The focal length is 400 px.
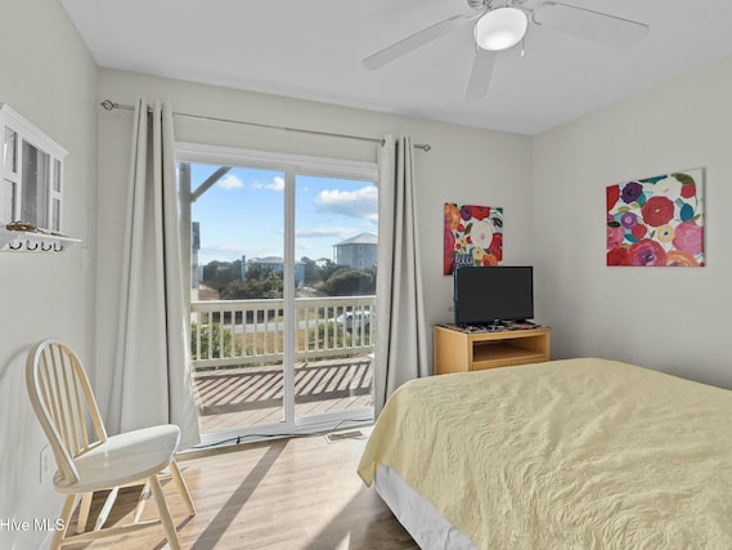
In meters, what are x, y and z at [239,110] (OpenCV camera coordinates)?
(-0.91, -1.19, 2.87)

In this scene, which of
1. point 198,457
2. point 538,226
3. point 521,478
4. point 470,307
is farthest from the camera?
point 538,226

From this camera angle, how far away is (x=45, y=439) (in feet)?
5.78

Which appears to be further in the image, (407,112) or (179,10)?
(407,112)

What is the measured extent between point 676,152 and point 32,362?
3720mm

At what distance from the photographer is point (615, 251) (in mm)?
3108

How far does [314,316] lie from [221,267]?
822 mm

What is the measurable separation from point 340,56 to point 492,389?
6.90ft

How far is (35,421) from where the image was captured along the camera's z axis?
167cm

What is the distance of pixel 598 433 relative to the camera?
61.1 inches

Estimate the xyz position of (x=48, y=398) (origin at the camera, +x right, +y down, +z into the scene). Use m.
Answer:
(-1.30, 0.50, 1.61)

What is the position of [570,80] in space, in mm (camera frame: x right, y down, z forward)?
(1393, -1325, 2754)

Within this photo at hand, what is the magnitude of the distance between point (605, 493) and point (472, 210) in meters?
2.79

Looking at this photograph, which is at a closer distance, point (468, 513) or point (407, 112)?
point (468, 513)

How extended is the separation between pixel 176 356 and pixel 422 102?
101 inches

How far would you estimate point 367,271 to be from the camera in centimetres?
343

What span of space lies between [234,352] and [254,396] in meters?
0.38

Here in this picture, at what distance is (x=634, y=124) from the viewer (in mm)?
2964

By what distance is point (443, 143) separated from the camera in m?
3.55

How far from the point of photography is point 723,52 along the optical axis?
7.82ft

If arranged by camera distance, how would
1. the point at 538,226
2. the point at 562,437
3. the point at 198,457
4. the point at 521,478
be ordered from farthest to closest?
the point at 538,226
the point at 198,457
the point at 562,437
the point at 521,478

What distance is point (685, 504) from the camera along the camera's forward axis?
1095mm

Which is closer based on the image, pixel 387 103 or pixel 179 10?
pixel 179 10
